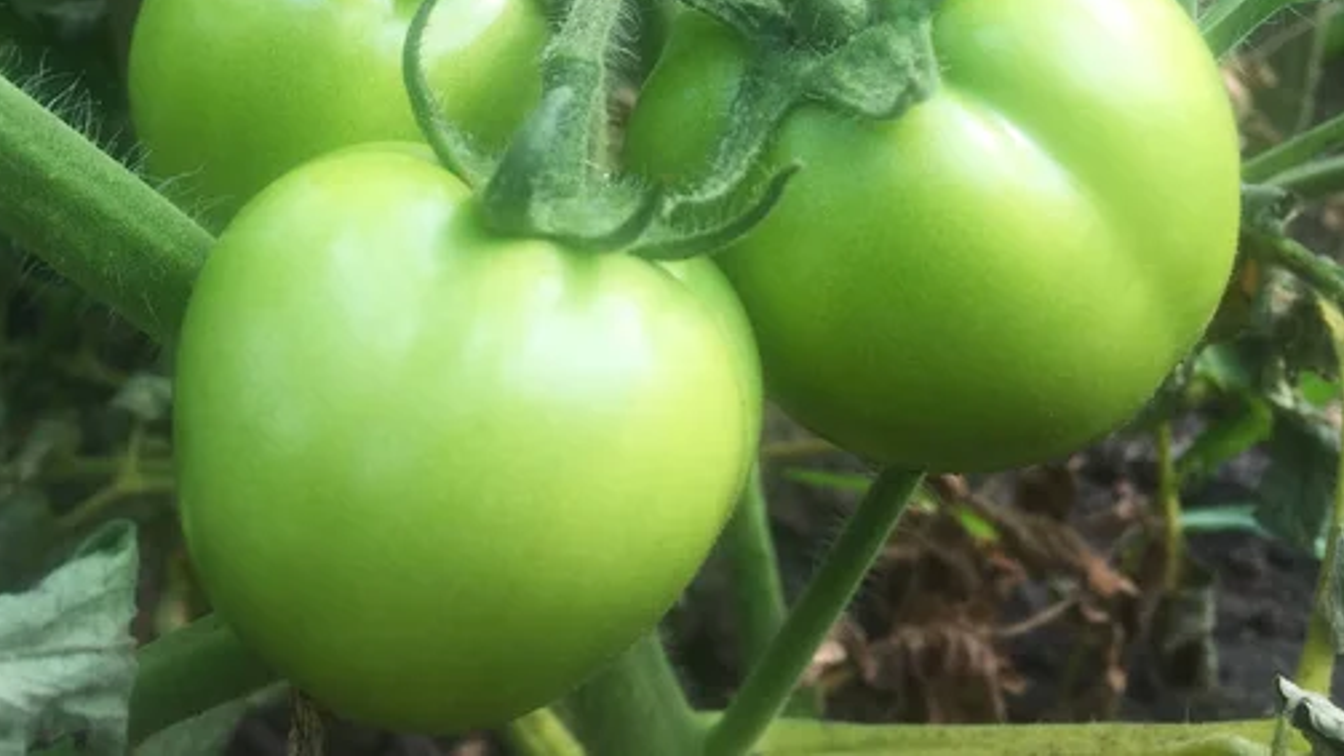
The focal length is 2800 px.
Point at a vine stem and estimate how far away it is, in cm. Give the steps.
Position in the image: (1342, 508)
Edge pixels: (1318, 693), (1337, 308)
Size in pixels = √((1337 - 1318)² + (693 - 308)²) = 385 px
Actual size ≈ 5.6 cm
Distance from the camera = focal length · actual size / size in pixels = 2800 · 5.6 / 385 = 40.7 cm
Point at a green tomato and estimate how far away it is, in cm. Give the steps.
Position in the image: (987, 209)
Edge pixels: (768, 380), (1201, 44)
Size in pixels = √((1201 - 768)² + (380 - 44)²) = 548 px
Actual size ≈ 6.2 cm
Distance from the camera = focal length · actual size / size in pixels = 2800 · 6.2 / 548 = 31.7 cm
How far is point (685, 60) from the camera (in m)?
0.335
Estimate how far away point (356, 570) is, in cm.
29.1
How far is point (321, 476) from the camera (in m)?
0.291
